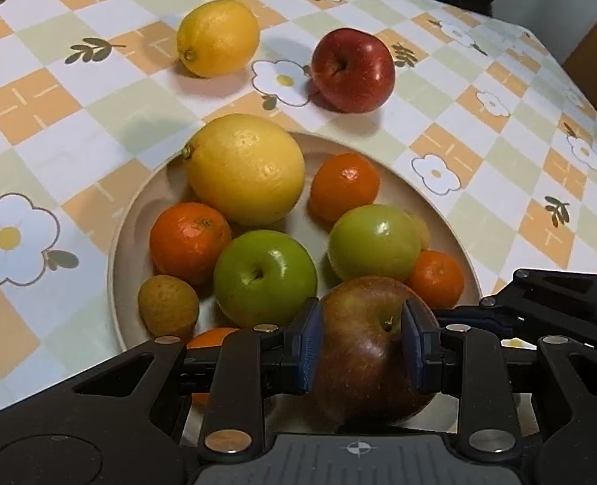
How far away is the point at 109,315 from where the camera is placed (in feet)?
0.65

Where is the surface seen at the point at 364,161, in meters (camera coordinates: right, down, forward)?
(0.038, -0.047, 0.256)

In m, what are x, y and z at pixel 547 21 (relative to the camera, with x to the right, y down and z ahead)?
(0.835, -0.751, 1.219)

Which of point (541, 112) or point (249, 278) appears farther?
point (541, 112)

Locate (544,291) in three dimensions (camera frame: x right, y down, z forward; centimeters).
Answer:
(11.8, 2.6, 19.3)

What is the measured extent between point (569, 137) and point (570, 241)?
0.595ft

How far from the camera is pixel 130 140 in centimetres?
25.5

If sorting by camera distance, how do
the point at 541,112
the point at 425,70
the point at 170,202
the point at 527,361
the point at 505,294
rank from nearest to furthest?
the point at 527,361 < the point at 505,294 < the point at 170,202 < the point at 425,70 < the point at 541,112

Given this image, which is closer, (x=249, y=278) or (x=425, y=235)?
(x=249, y=278)

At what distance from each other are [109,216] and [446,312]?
179 mm

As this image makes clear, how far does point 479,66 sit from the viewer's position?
46.7 cm

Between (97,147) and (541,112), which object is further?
(541,112)

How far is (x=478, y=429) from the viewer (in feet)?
0.21

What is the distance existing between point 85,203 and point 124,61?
124mm

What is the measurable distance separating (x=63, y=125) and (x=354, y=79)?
0.20 meters

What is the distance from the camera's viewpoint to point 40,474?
5.2 centimetres

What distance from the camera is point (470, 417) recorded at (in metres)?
0.07

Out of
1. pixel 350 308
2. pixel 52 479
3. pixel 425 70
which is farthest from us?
pixel 425 70

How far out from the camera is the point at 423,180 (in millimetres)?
319

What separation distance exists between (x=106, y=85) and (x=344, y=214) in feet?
0.61

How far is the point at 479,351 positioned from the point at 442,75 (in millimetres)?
396

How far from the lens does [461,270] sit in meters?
0.24

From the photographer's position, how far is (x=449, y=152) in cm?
35.0
